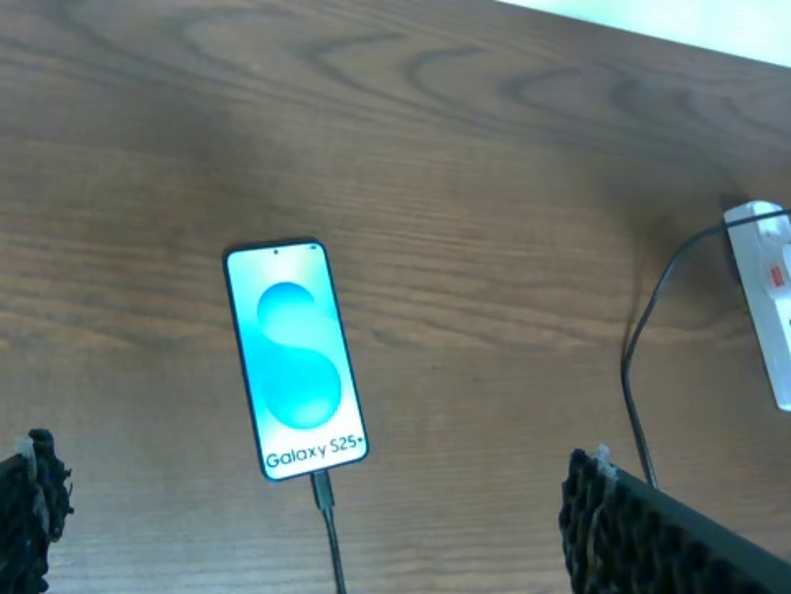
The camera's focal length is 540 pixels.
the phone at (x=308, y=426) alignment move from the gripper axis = left 0.7 cm / down 16.2 cm
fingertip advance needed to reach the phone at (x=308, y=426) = 21.2 cm
